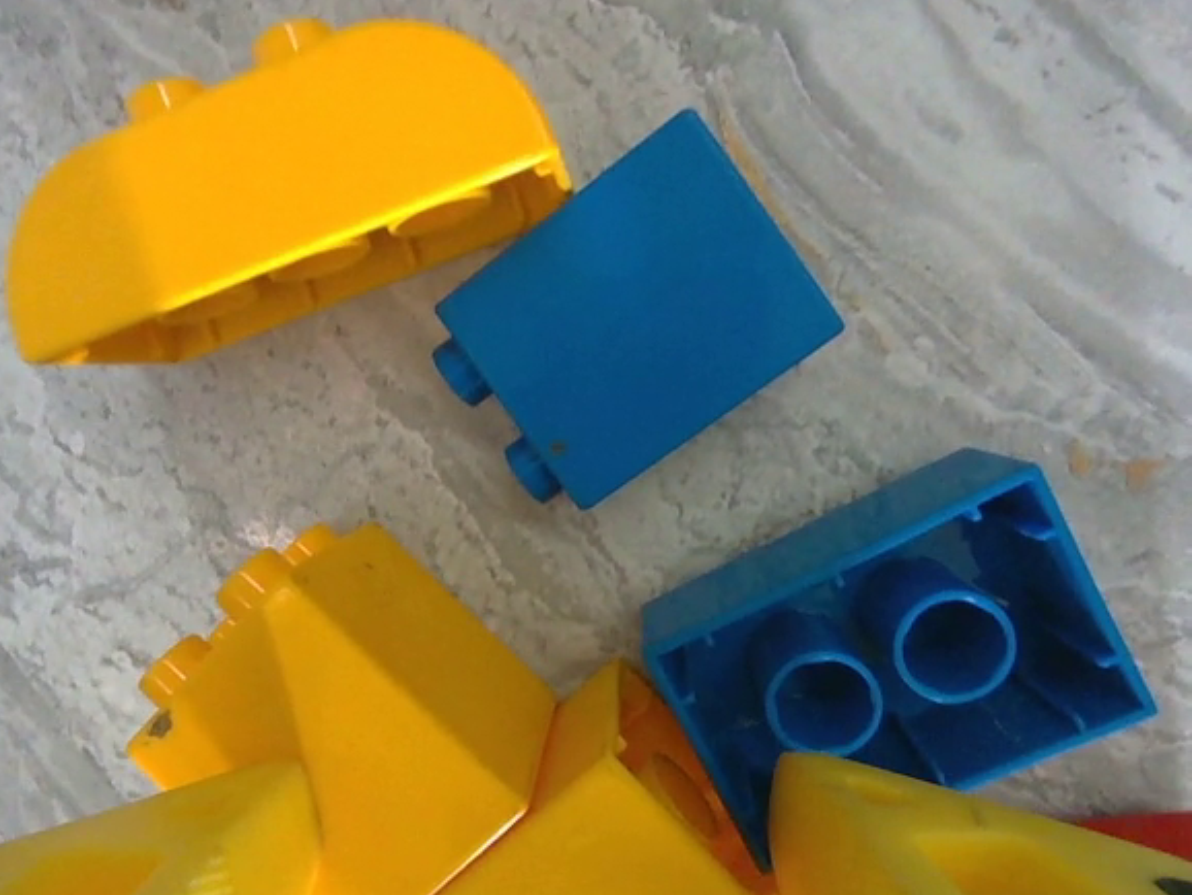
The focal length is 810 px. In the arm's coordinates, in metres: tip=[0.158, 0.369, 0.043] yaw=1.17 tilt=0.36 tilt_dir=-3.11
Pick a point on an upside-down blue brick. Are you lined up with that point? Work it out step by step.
Upside-down blue brick: at (883, 640)
Spot straight below the gripper: (544, 798)
Offset right in the picture ≈ 0.040 m
Offset up in the picture ≈ 0.016 m
Picture right, in the arm's axes = (cos(yaw), sin(yaw)) = (cos(1.17), sin(1.17)) = (0.390, 0.921)
Picture up, in the arm's axes = (-sin(yaw), cos(yaw)) = (-0.921, 0.390)
Move = offset right × picture right + offset up × picture up = 0.040 × (0.390, 0.921) + 0.016 × (-0.921, 0.390) = (0.001, 0.043) m
New position = tip + move = (0.158, 0.369) + (0.001, 0.043) = (0.159, 0.412) m
Distance to move = √(0.001² + 0.043²) = 0.043 m
Lined up (within 0.02 m)? 0.043 ≥ 0.02, so no
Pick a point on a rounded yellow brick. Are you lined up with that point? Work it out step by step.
Rounded yellow brick: at (275, 184)
Spot straight below the gripper: (544, 798)
Offset right in the picture ≈ -0.026 m
Offset up in the picture ≈ 0.068 m
Picture right, in the arm's axes = (cos(yaw), sin(yaw)) = (cos(1.17), sin(1.17)) = (0.390, 0.921)
Picture up, in the arm's axes = (-sin(yaw), cos(yaw)) = (-0.921, 0.390)
Move = offset right × picture right + offset up × picture up = -0.026 × (0.390, 0.921) + 0.068 × (-0.921, 0.390) = (-0.073, 0.003) m
New position = tip + move = (0.158, 0.369) + (-0.073, 0.003) = (0.085, 0.372) m
Distance to move = √((-0.073)² + 0.003²) = 0.073 m
Lined up (within 0.02 m)? 0.073 ≥ 0.02, so no
